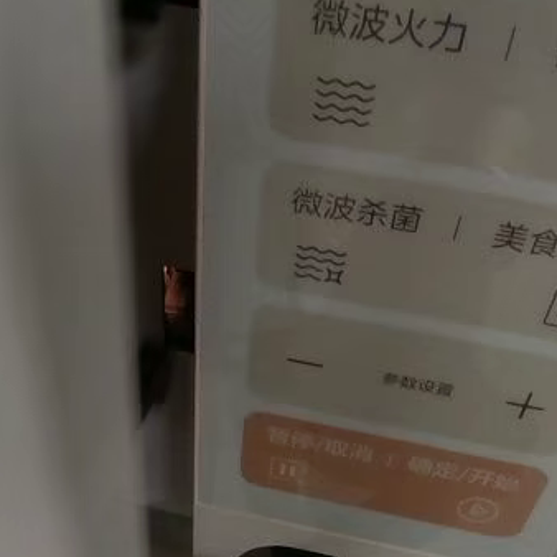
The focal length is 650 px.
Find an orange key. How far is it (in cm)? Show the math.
Pixel: (394, 473)
Edges: (243, 447), (535, 506)
Apparent span = √((535 − 243)² + (506 − 447)²) = 298 px
Actual span ≈ 5.9 cm
Depth = focal length × actual span / apparent span = 650 × 5.9 / 298 = 12.9 cm
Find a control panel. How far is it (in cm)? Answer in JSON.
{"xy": [435, 233], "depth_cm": 9.6}
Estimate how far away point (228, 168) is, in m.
0.097
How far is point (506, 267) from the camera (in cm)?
9.7
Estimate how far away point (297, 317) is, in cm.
11.1
